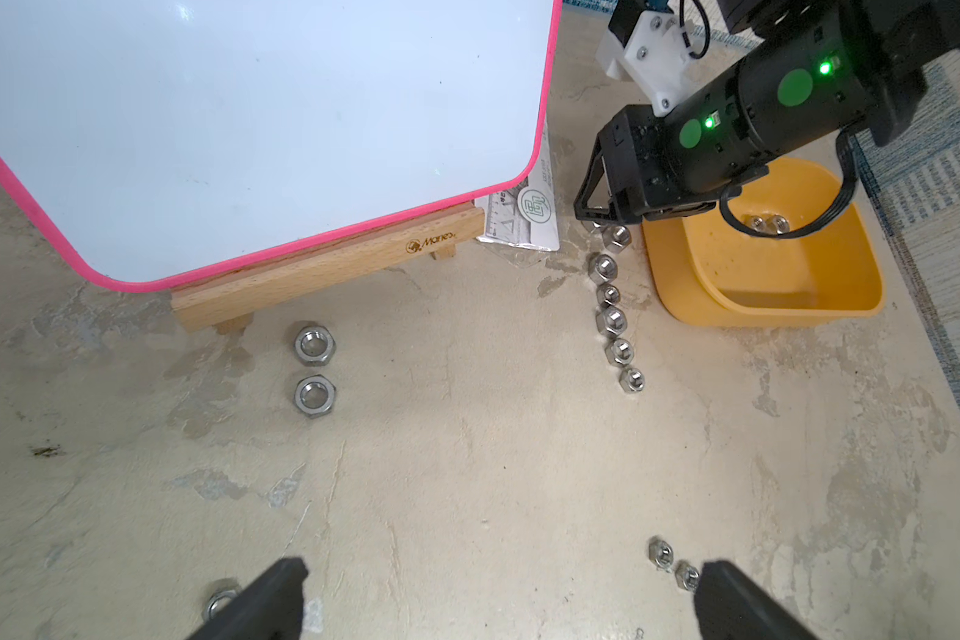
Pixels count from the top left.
- Would tapping the whiteboard near (203, 132) from the left move it closer to the middle of the image?
[A] no
[B] yes
- [B]
- Should a person facing the camera turn left to look at the shallow yellow-orange plastic tray near (731, 280)?
[A] no
[B] yes
- [B]
- For someone behind the camera facing the same way, is the shallow yellow-orange plastic tray near (731, 280) on their right-hand side?
[A] yes
[B] no
- [A]
- Which of the image's two halves, right or left, should you print if you want the part of the whiteboard near (203, 132) in the print?
[A] right
[B] left
- [B]
